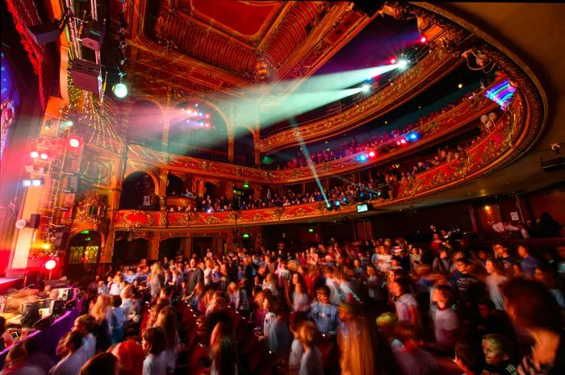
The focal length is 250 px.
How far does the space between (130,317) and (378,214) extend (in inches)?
521

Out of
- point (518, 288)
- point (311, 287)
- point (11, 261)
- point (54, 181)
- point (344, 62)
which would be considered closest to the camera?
point (518, 288)

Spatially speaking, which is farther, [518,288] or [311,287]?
[311,287]

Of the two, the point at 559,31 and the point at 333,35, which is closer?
the point at 559,31

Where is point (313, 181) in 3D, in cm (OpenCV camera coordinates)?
(226, -47, 1855)

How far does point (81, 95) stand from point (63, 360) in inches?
451

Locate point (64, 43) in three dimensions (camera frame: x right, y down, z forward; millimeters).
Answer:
(-5266, -3498, 6172)

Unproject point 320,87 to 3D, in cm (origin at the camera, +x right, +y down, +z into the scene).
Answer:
(272, -710, 1808)

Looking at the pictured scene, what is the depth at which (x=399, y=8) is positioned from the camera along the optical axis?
7.34 feet

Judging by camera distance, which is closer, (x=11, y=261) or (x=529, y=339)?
(x=529, y=339)

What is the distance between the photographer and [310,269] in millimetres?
5863

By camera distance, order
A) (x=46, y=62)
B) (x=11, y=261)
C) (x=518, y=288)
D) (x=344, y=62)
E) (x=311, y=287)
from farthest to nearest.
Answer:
1. (x=344, y=62)
2. (x=11, y=261)
3. (x=46, y=62)
4. (x=311, y=287)
5. (x=518, y=288)

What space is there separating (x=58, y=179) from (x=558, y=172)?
1736cm

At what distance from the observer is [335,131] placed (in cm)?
1716

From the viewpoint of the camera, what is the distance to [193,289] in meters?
7.03

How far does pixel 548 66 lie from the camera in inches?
127

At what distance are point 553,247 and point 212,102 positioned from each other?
19.2 meters

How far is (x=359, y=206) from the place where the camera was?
11.9 metres

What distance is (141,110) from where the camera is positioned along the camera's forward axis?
695 inches

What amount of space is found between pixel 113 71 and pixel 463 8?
52.9 feet

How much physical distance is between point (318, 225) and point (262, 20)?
12.9 m

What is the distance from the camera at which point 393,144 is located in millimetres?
13633

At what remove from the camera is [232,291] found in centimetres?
588
